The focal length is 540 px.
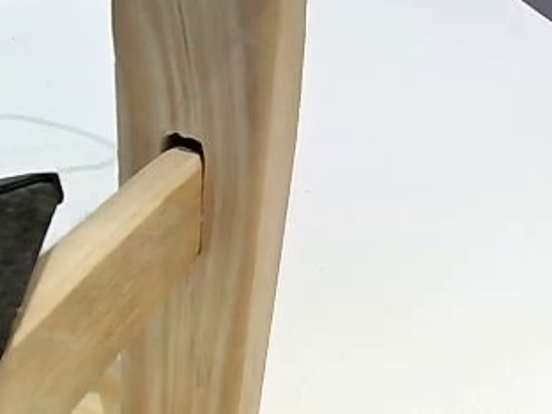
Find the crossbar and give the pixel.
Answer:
(87,291)

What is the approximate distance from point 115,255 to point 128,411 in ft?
0.29

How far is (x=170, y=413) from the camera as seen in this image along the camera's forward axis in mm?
163

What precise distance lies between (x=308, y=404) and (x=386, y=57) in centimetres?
27.6

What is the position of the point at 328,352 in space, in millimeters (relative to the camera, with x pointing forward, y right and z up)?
(227, 22, -60)

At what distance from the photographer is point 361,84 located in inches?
14.57

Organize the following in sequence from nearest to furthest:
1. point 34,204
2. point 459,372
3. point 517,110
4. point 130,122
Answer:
point 34,204 < point 130,122 < point 459,372 < point 517,110

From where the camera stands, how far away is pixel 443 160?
323 mm

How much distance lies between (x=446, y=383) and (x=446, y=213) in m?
0.10

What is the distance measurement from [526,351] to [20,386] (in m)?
0.22

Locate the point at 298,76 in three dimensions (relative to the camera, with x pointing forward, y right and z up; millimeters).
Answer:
(107, 4, 27)

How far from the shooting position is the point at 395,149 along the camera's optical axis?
324mm

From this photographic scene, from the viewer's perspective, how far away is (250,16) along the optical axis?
0.10m

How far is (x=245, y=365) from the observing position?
141 millimetres

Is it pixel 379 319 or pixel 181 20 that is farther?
pixel 379 319

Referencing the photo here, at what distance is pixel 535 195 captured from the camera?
31.0cm

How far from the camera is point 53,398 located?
96mm

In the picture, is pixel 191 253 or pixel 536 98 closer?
pixel 191 253
